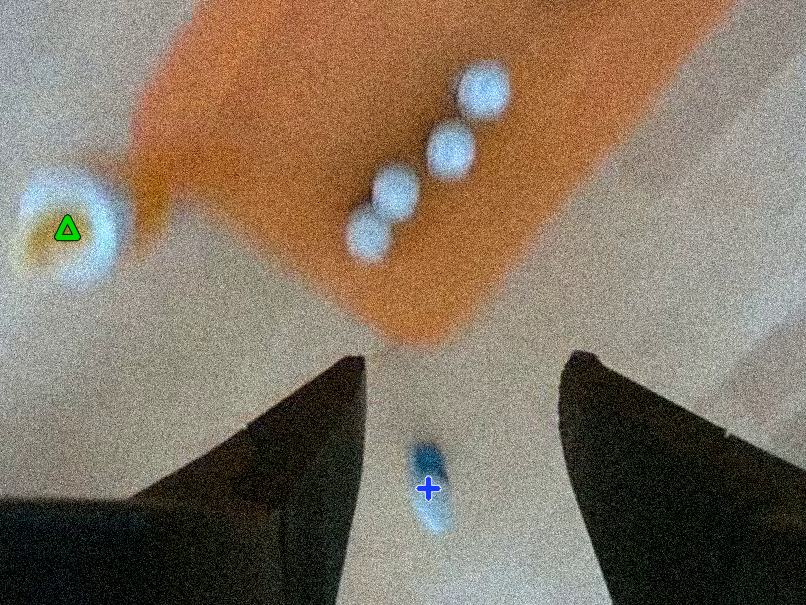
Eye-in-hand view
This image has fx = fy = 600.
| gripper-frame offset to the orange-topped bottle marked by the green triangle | 0.096 m left; 0.014 m up; 0.057 m forward |
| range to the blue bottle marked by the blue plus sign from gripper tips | 0.185 m |
